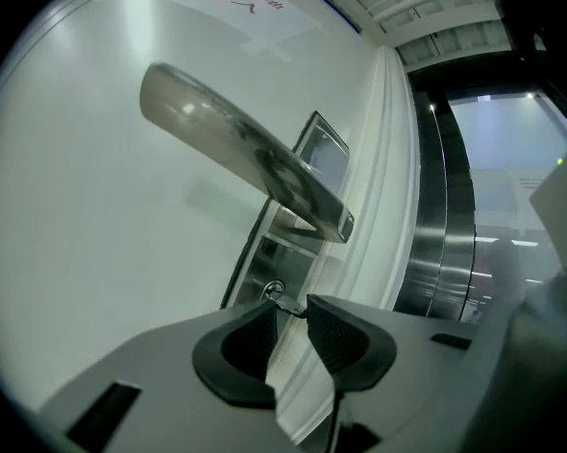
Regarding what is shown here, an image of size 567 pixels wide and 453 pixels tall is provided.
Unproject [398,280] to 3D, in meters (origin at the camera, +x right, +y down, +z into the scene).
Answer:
(0.160, 0.076, 0.162)

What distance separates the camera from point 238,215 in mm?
111

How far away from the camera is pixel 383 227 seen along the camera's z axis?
0.157 m

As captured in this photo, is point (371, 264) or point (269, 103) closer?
point (269, 103)

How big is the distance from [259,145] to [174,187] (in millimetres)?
78

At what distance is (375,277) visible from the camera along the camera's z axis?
0.493ft

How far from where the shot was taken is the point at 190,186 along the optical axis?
0.303ft

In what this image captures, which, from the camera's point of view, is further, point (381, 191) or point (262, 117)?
point (381, 191)

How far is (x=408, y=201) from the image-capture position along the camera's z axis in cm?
17.7

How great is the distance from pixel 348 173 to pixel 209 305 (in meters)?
0.204

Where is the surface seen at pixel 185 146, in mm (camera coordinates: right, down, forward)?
(-72, -59, 87)

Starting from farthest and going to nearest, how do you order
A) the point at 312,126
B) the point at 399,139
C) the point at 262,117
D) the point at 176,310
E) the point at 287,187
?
the point at 399,139, the point at 312,126, the point at 262,117, the point at 176,310, the point at 287,187

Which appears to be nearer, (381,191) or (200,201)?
(200,201)

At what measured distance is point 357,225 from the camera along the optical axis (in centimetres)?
14.3

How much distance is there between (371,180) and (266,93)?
0.150 metres

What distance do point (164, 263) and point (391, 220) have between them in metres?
0.241

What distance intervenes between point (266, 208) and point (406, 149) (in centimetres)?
26.8

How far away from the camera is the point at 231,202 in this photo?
107 millimetres

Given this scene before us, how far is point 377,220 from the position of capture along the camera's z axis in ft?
0.505

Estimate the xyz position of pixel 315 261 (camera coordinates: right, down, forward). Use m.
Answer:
(0.034, 0.037, 0.148)

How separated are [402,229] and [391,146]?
0.426 ft

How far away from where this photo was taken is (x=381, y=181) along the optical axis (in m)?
0.159

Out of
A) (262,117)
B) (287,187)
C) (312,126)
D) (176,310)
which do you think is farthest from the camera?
(312,126)
